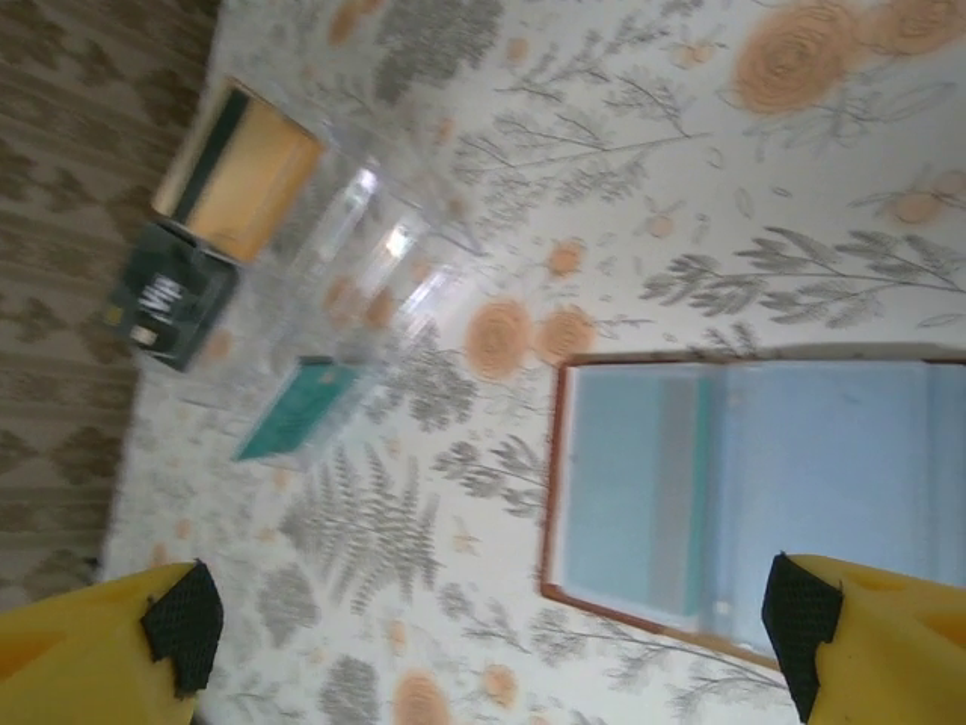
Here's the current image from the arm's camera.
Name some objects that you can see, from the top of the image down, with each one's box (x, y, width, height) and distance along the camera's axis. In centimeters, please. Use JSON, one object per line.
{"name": "clear plastic card holder", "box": [180, 124, 300, 346], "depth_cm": 42.1}
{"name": "black card", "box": [103, 222, 135, 148], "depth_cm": 34.2}
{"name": "teal card", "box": [235, 358, 126, 103], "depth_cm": 35.0}
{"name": "light blue box", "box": [552, 361, 414, 293], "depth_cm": 21.8}
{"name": "teal card", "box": [563, 364, 154, 254], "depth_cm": 23.1}

